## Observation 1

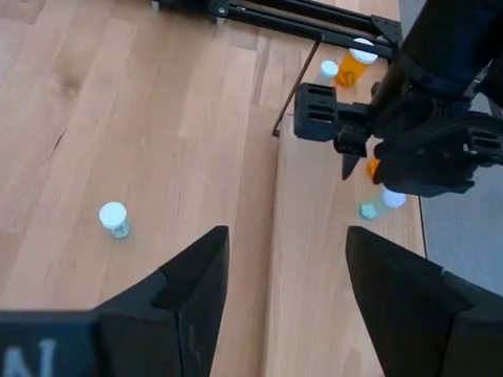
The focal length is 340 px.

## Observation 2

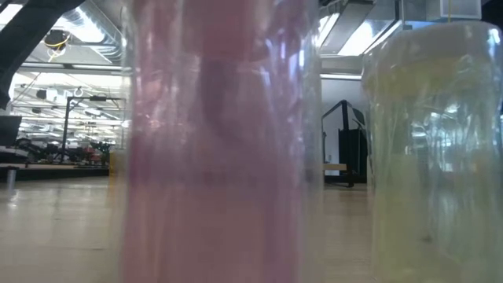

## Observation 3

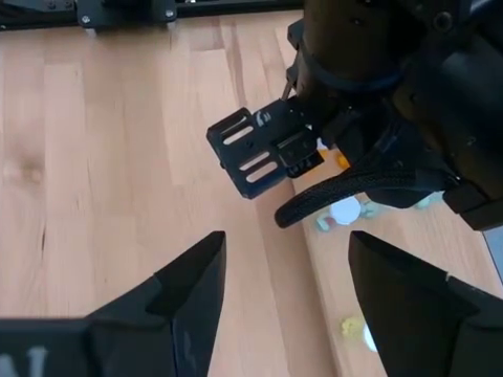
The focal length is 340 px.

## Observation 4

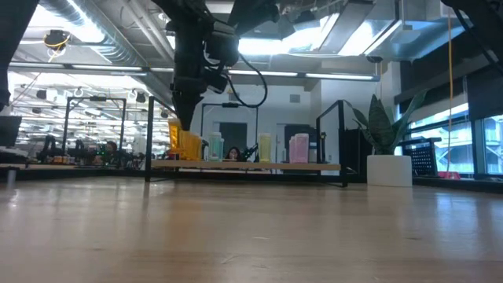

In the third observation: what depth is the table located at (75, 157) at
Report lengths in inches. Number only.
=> 15.7
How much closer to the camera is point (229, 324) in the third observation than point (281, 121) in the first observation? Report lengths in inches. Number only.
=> 4.0
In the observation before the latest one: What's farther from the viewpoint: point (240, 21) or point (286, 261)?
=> point (240, 21)
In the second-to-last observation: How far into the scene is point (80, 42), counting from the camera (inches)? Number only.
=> 17.5
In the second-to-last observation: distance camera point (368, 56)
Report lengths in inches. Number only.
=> 5.7
